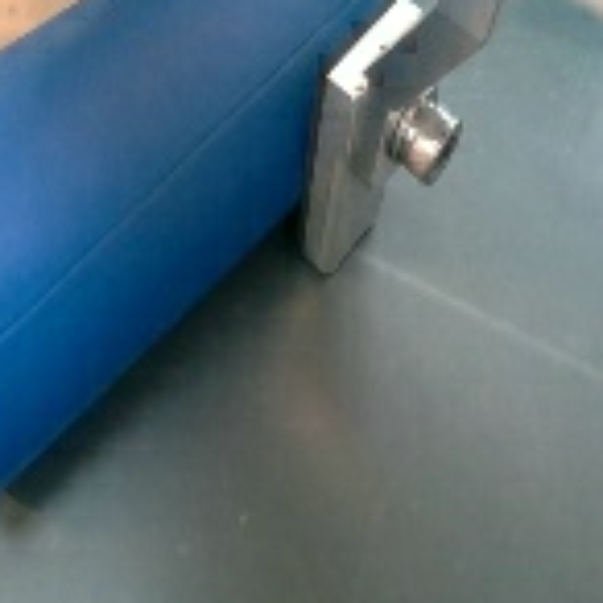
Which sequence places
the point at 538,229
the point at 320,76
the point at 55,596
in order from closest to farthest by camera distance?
1. the point at 55,596
2. the point at 320,76
3. the point at 538,229

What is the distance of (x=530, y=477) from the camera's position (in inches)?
4.92

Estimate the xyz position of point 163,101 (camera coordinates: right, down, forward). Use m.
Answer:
(-0.025, -0.027, 0.113)

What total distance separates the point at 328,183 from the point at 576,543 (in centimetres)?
6.4

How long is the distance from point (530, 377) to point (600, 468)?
0.02 meters

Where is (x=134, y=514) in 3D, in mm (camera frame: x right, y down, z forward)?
(-28, 27, 108)

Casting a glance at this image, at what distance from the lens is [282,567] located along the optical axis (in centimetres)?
10.9

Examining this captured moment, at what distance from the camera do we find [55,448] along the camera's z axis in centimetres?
11.0

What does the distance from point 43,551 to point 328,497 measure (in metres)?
0.05

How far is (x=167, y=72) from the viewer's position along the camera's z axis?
115 mm

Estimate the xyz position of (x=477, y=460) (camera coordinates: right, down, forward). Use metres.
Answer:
(0.031, 0.022, 0.124)

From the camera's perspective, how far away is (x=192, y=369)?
122 millimetres

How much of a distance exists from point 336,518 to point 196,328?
0.04m

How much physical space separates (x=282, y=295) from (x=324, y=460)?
0.03m

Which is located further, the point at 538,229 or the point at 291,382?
the point at 538,229

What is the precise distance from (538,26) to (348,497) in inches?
4.89

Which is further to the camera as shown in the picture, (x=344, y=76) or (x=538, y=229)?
(x=538, y=229)

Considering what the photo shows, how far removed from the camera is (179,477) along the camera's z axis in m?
0.11

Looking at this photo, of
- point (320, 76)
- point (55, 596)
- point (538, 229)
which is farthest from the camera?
point (538, 229)

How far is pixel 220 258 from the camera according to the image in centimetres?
12.8

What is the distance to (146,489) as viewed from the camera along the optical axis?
0.11m

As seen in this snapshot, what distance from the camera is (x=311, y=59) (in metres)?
0.13

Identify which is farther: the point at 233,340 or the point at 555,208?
the point at 555,208
